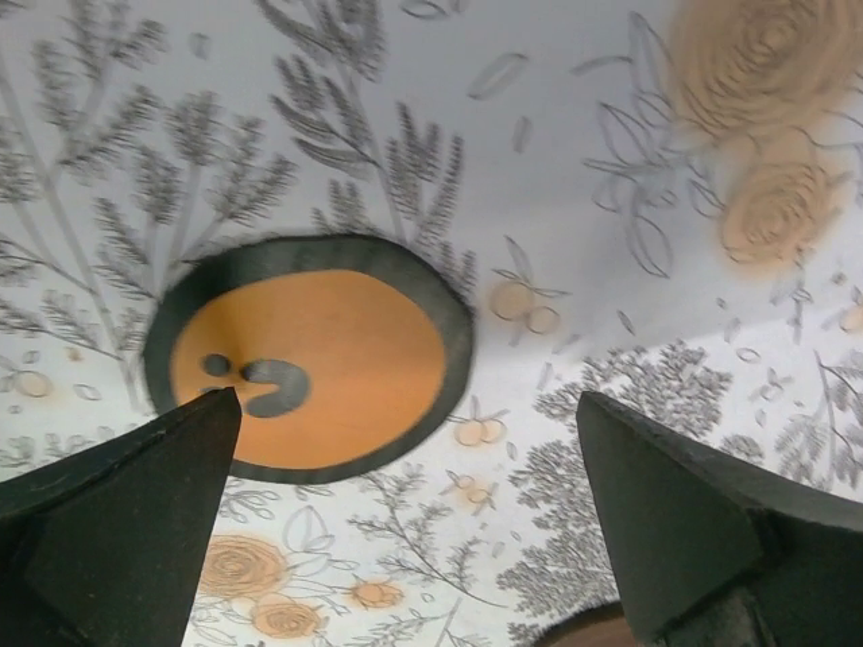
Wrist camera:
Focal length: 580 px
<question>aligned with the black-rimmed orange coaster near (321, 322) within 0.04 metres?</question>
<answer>Yes.</answer>
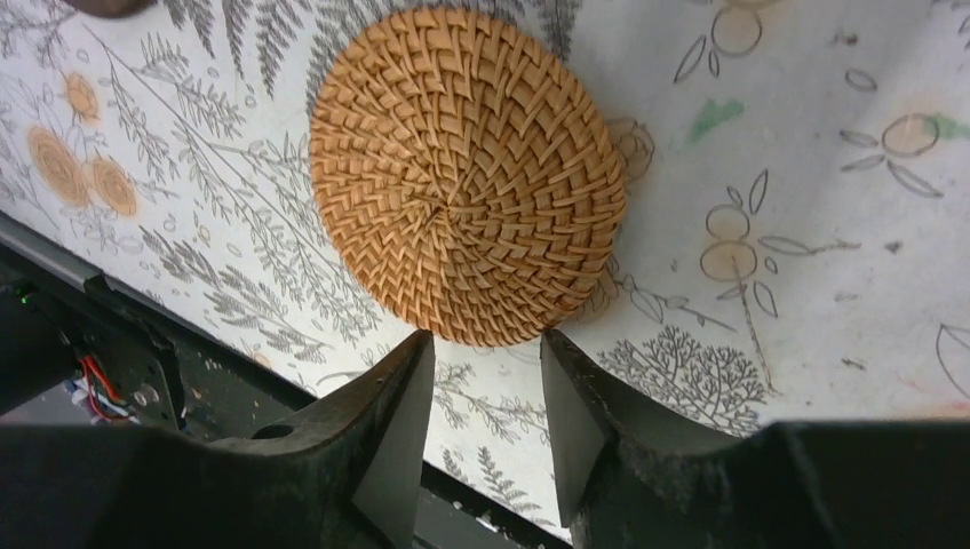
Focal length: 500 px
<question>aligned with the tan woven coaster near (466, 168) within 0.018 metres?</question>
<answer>No.</answer>
